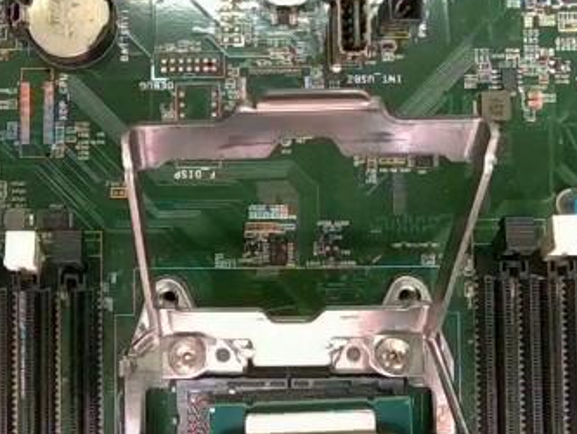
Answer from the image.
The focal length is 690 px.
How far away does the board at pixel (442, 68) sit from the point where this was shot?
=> 17 centimeters
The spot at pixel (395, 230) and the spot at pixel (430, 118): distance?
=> 3 centimeters
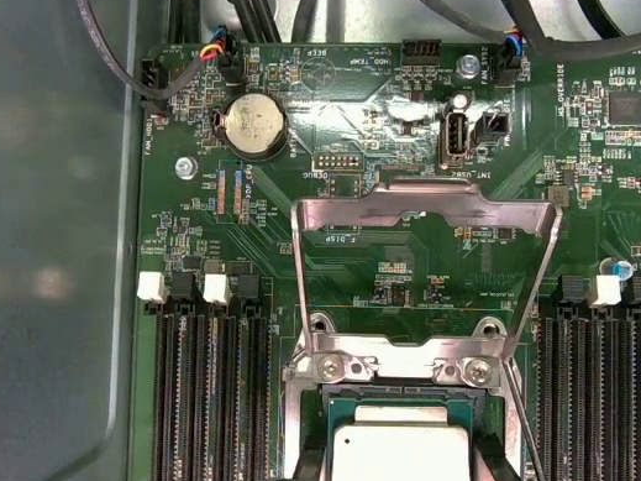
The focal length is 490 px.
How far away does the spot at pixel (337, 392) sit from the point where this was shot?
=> 15 centimeters
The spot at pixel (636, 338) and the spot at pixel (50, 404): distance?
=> 17 centimeters
